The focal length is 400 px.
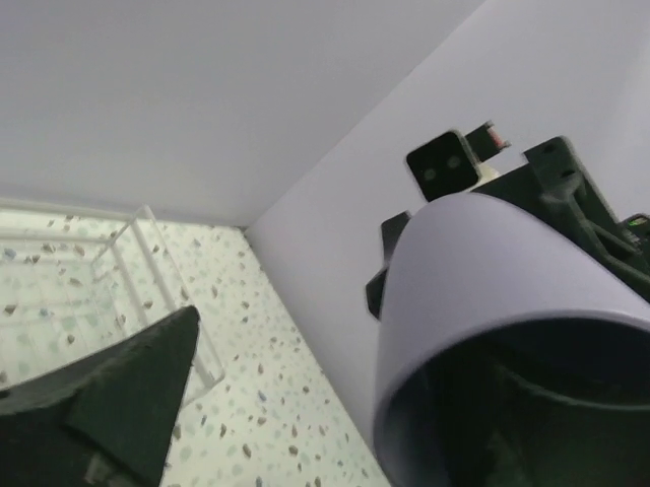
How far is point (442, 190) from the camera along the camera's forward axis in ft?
0.916

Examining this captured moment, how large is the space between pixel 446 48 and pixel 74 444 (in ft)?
3.008

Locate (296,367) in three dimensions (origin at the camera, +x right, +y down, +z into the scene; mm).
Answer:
(-71, 241, 787)

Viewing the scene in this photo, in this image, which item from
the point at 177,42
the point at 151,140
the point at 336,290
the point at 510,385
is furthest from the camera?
the point at 336,290

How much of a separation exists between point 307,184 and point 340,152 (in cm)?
11.1

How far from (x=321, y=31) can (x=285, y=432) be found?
65.1 cm

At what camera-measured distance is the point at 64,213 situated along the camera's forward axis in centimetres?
58.5

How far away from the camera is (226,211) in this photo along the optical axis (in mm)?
893

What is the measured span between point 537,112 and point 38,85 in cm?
77.9

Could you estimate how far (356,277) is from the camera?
0.881m

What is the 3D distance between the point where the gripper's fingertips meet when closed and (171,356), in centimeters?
5.0

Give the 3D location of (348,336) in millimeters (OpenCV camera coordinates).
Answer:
(39, 199, 880)

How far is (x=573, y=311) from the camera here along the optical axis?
0.080 metres

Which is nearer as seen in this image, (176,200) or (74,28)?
(74,28)

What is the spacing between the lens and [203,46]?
1.720ft

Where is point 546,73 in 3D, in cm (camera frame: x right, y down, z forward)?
(40.1, -32.2, 72.8)

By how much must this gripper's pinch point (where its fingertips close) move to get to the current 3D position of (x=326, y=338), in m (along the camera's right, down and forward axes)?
(-0.003, 0.184, 0.755)

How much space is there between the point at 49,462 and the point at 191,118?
620 millimetres

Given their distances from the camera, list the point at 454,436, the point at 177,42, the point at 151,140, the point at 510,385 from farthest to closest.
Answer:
the point at 151,140
the point at 177,42
the point at 454,436
the point at 510,385

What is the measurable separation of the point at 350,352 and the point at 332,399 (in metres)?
0.109

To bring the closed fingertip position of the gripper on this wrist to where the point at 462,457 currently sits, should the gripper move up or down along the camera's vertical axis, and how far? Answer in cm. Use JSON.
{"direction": "down", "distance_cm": 3.1}

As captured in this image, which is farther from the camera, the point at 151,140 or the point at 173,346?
the point at 151,140

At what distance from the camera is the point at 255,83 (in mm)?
631

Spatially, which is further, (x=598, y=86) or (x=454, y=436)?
(x=598, y=86)

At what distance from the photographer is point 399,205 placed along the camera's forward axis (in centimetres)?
84.7

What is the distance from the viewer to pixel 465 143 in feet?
0.877

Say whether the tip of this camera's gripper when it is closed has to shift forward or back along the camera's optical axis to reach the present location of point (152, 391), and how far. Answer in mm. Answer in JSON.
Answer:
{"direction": "back", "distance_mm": 42}
